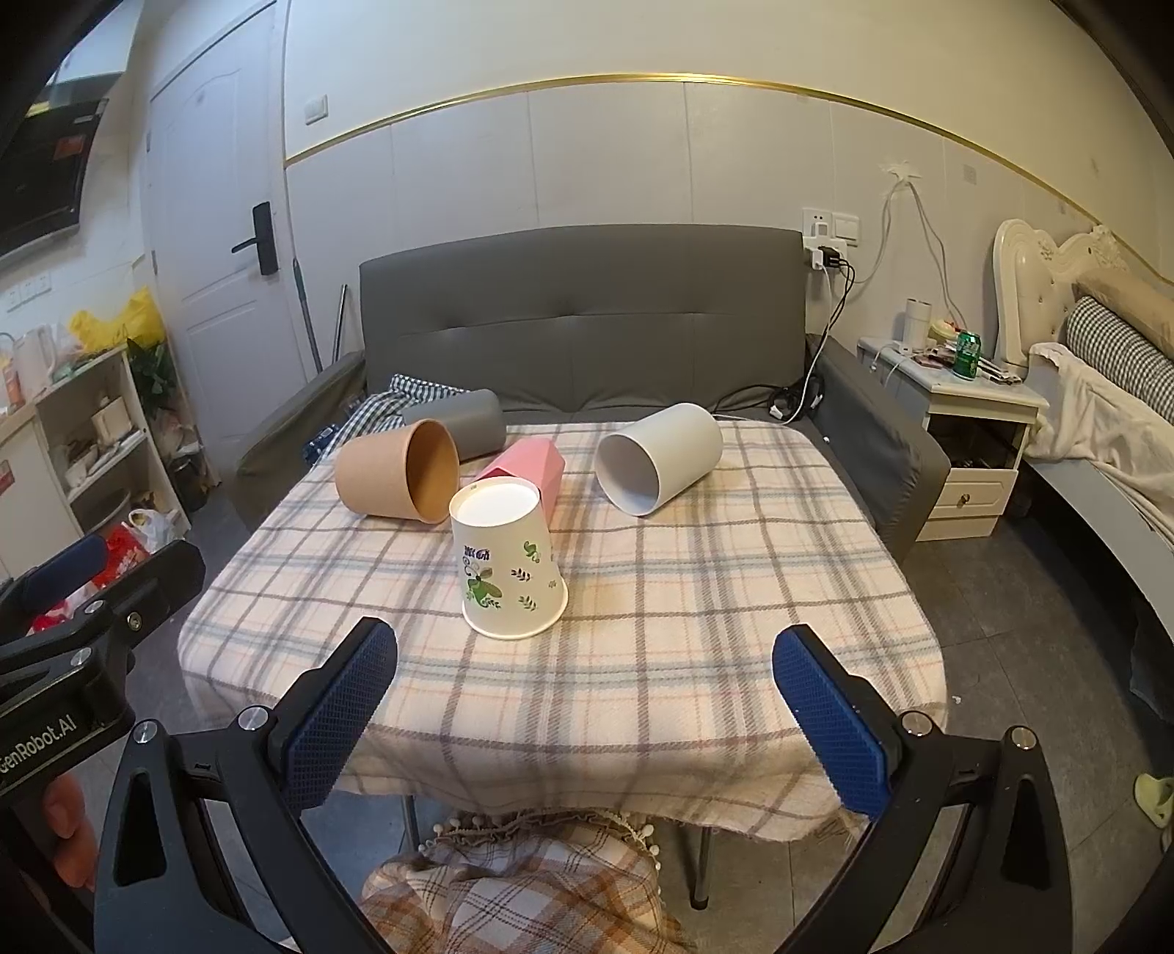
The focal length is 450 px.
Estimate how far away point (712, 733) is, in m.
0.201
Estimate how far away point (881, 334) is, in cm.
104.3
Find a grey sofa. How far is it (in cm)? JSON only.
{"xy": [587, 323], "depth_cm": 100.6}
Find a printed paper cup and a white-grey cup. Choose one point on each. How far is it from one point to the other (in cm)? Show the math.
Printed paper cup: at (510, 566), depth: about 24.3 cm
White-grey cup: at (660, 456), depth: about 33.5 cm
Offset across the image: about 11.8 cm
Depth offset = 33.5 - 24.3 = 9.2 cm
Total distance = sqrt(offset across the image^2 + depth offset^2) = sqrt(11.8^2 + 9.2^2) = 15.0 cm
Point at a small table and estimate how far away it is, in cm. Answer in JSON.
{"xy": [734, 661], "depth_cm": 23.8}
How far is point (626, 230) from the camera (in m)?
0.916
